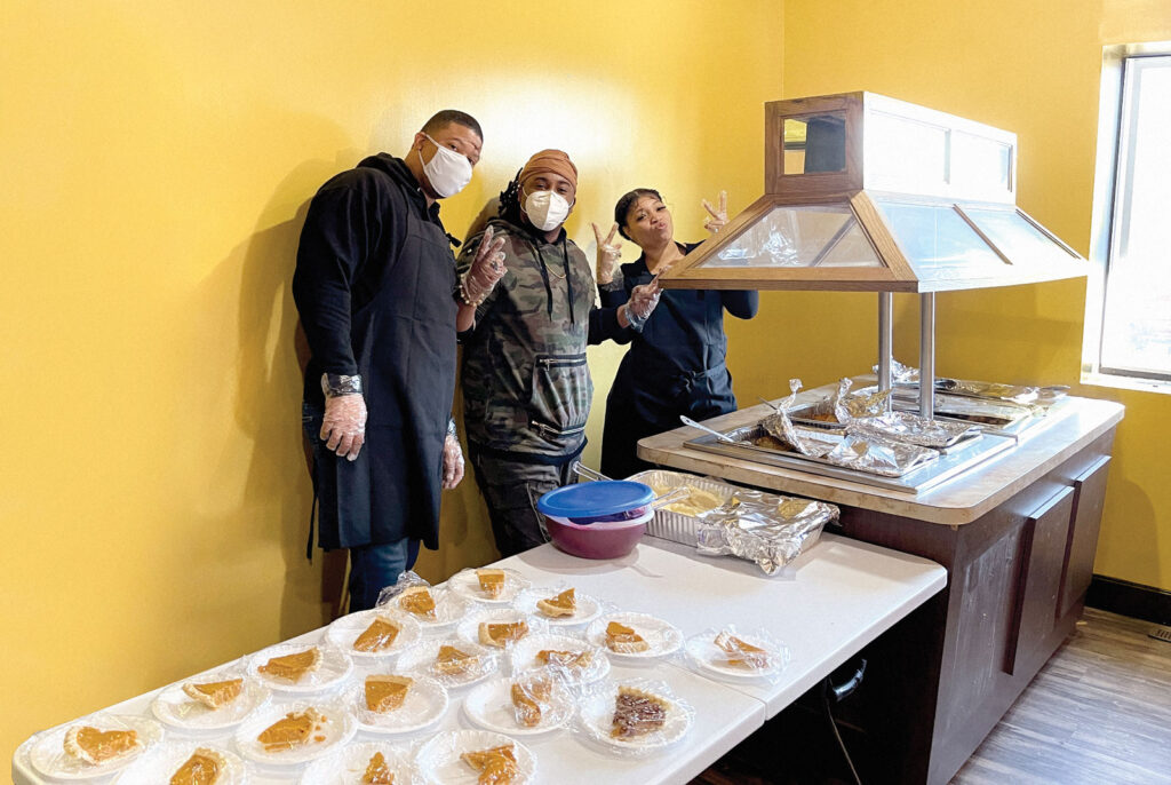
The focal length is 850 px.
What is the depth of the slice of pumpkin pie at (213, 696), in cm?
121.6
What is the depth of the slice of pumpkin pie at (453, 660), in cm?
131.0
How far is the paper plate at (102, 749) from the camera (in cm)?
109.5
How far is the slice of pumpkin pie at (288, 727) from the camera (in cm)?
113.5
